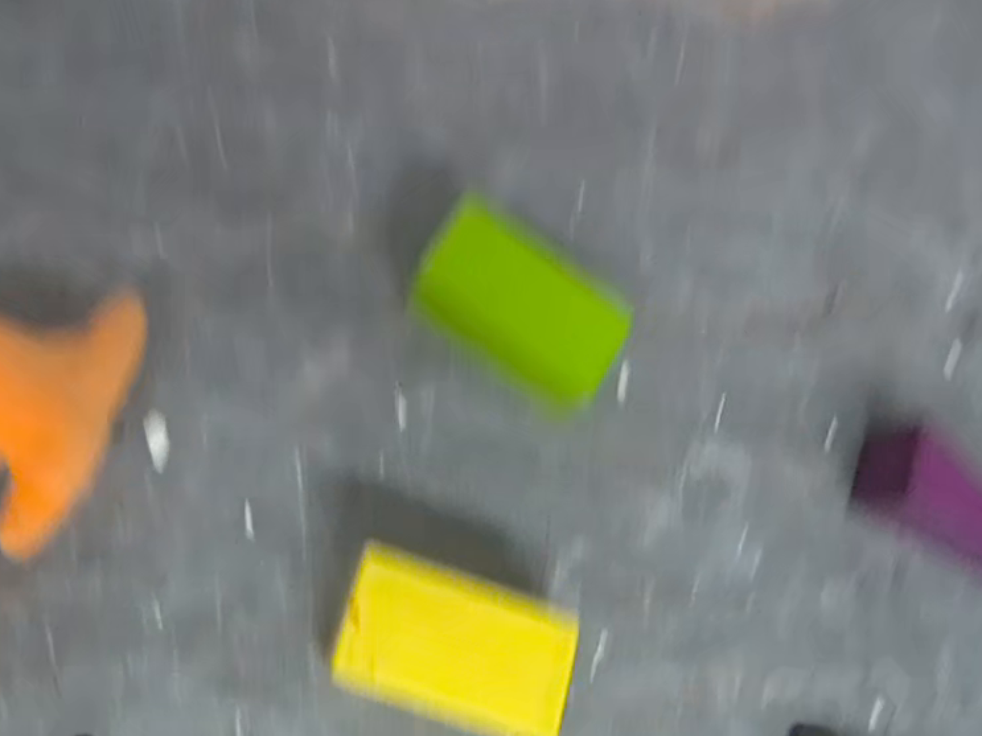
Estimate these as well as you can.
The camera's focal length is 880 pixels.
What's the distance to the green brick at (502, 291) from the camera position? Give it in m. About 0.252 m.
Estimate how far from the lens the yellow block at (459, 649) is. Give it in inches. About 8.7 in.
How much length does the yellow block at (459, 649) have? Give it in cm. About 5.9 cm.
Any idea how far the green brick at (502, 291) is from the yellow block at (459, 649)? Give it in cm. About 9.1 cm.
